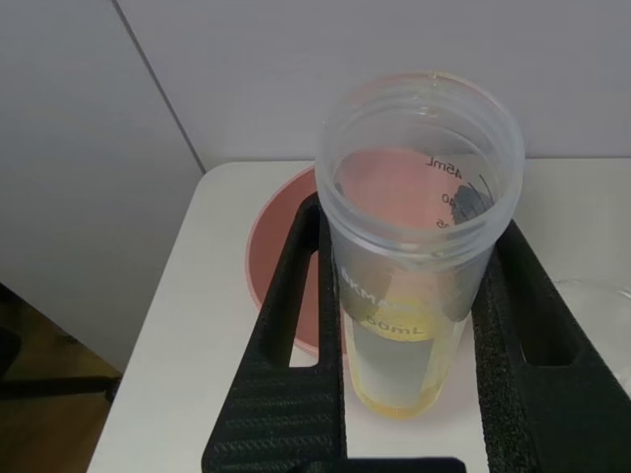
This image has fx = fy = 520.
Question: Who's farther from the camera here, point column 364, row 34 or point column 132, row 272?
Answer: point column 132, row 272

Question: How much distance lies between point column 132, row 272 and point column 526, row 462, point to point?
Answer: approximately 684 mm

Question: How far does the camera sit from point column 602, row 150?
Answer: approximately 394 mm

